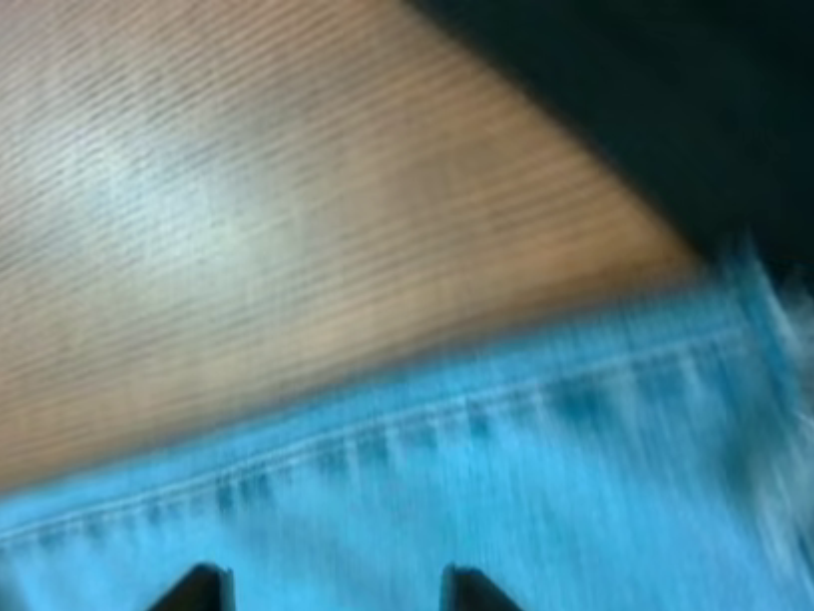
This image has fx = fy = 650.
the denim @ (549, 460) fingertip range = 2.4 inches
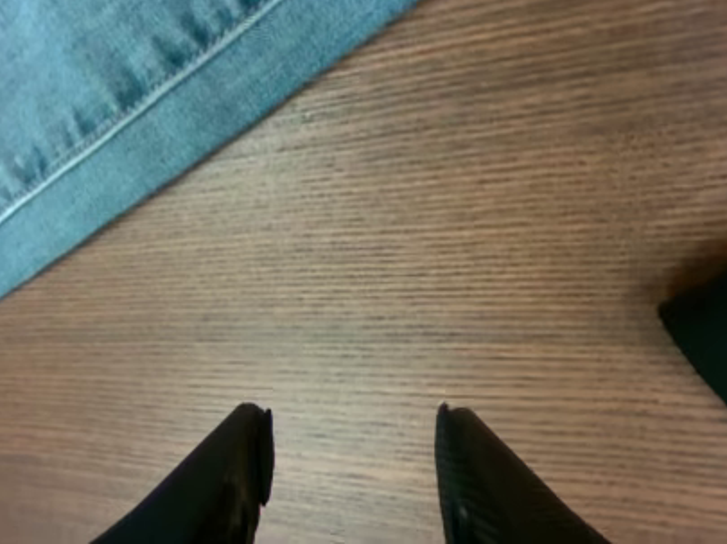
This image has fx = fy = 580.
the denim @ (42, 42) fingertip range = 5.9 inches
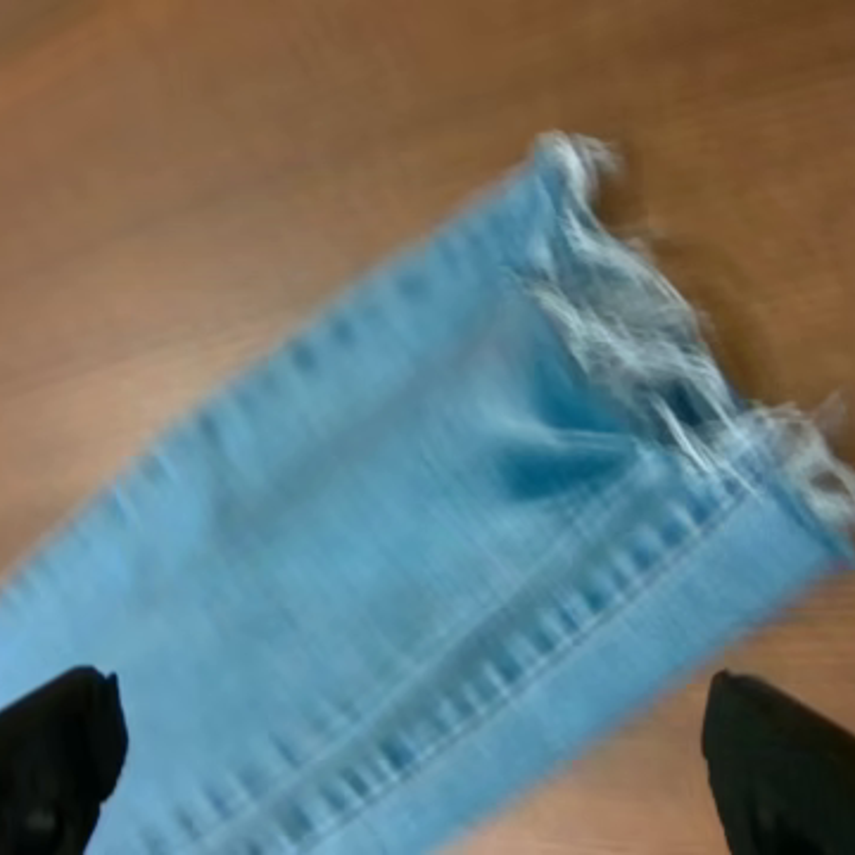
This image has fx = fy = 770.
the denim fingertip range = 4.9 inches
